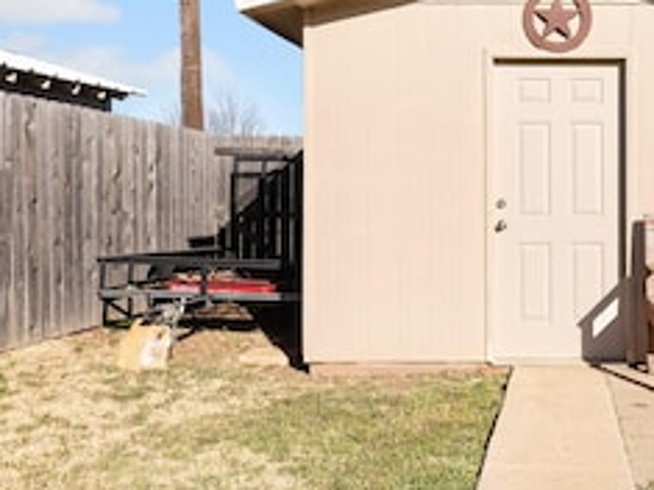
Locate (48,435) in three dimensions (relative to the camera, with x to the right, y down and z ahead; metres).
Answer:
(-1.47, 1.04, 5.66)

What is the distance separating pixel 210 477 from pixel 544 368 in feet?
9.23

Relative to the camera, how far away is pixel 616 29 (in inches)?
246

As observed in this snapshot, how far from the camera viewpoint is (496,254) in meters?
6.64

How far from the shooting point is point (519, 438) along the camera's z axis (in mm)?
4842

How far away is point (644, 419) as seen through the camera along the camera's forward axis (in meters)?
5.12

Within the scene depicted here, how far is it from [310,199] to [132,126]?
378cm

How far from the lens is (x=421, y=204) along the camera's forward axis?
670 centimetres

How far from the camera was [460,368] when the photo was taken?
6722 mm

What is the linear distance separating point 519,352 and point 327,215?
1.77 m

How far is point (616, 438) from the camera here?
4.74 m

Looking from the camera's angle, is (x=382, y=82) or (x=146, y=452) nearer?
(x=146, y=452)

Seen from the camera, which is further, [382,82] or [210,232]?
[210,232]

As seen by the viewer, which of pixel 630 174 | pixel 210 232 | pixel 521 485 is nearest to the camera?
pixel 521 485

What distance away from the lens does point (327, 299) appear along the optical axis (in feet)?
22.9

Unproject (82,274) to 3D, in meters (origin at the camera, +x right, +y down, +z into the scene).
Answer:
(-2.22, 0.24, 9.46)

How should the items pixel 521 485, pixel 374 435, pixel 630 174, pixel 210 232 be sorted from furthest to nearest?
pixel 210 232 > pixel 630 174 > pixel 374 435 > pixel 521 485

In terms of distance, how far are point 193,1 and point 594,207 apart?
23.2 ft

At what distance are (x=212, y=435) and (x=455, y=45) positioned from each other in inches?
124

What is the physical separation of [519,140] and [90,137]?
181 inches

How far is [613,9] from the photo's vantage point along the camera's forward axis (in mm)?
6230

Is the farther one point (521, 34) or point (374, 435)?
point (521, 34)

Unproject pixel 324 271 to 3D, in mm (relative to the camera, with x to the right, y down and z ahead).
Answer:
(21, 187, 6950)
